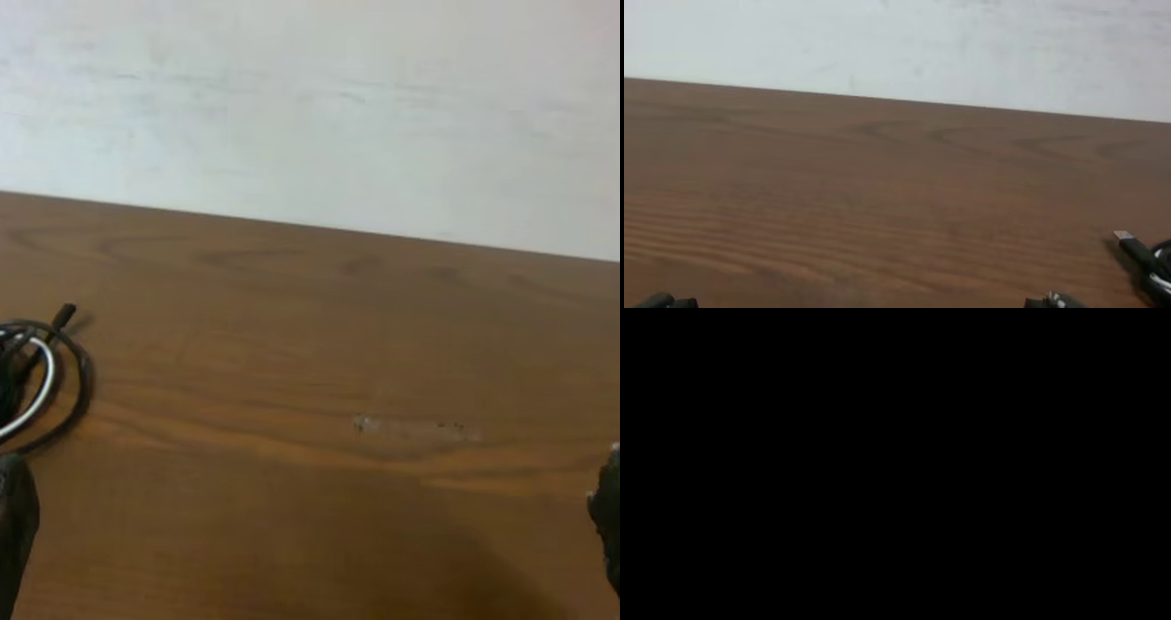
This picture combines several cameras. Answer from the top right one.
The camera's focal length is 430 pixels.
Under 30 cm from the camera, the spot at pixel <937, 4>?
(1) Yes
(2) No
2

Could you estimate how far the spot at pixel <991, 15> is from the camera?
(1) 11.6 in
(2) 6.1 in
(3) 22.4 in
3

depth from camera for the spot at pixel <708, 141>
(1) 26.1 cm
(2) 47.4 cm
2

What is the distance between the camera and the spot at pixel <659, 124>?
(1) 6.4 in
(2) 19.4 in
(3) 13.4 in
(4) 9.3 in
2

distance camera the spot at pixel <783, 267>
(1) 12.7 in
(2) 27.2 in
1

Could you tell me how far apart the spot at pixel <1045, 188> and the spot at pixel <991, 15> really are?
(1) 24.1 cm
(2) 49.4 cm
1

